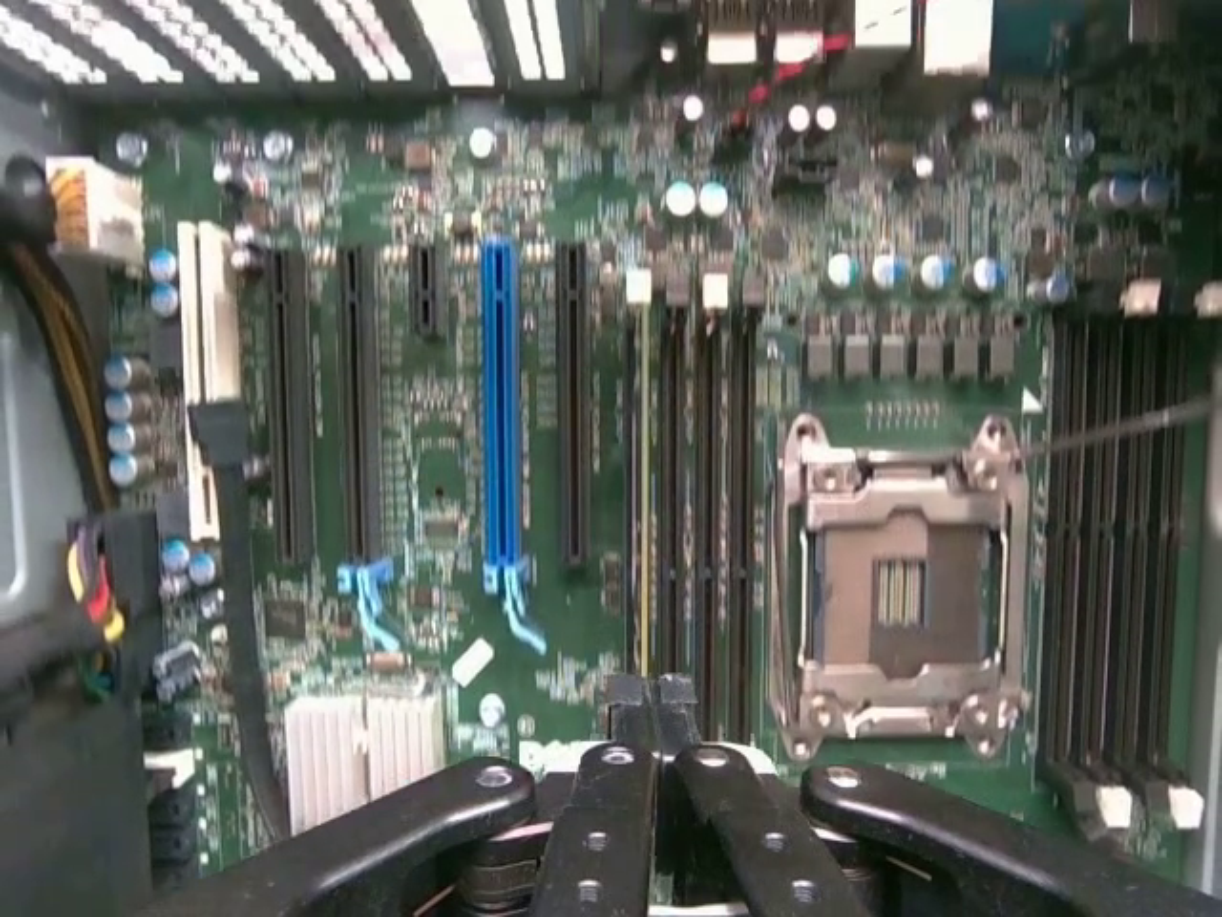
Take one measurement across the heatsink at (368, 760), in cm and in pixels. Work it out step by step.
True size: about 4.5 cm
Opposite edges: (286, 766), (443, 756)
Size in pixels = sqrt((443 - 286)^2 + (766 - 756)^2) = 157 px
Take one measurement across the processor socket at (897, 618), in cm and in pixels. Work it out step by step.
True size: about 8.4 cm
Opposite edges: (896, 452), (899, 735)
Size in pixels = sqrt((899 - 896)^2 + (735 - 452)^2) = 283 px
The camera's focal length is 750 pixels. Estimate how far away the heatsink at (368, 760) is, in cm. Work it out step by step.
Depth = focal length * true size / size in pixels = 750 * 4.5 / 157 = 21.5 cm
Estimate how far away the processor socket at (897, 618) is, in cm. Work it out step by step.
Depth = focal length * true size / size in pixels = 750 * 8.4 / 283 = 22.3 cm
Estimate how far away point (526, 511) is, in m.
0.222
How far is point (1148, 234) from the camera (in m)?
0.217
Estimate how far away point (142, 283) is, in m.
0.218
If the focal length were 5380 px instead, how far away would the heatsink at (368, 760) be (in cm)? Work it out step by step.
Depth = focal length * true size / size in pixels = 5380 * 4.5 / 157 = 154.2 cm
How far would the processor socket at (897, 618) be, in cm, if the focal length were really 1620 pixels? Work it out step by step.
Depth = focal length * true size / size in pixels = 1620 * 8.4 / 283 = 48.1 cm
